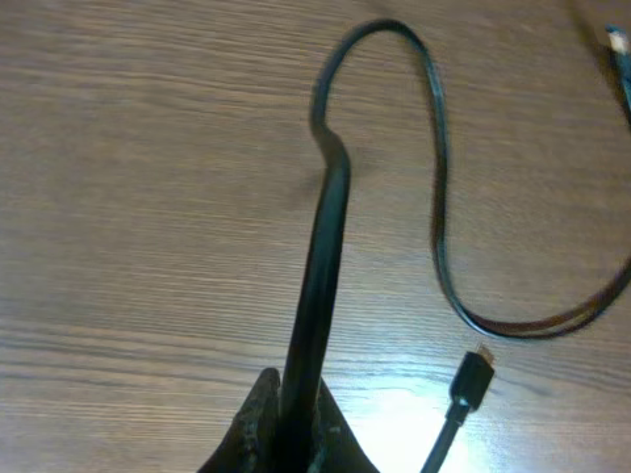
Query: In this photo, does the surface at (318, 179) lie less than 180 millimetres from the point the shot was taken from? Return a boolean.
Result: false
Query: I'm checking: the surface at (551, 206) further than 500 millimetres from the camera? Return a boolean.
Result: false
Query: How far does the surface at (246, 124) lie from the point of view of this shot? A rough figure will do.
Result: 256 millimetres
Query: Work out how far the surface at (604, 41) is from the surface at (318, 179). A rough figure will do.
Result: 206 millimetres
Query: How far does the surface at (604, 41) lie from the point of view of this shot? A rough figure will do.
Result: 282 millimetres
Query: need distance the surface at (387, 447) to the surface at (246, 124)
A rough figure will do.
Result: 234 millimetres
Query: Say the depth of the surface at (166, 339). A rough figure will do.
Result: 264 millimetres
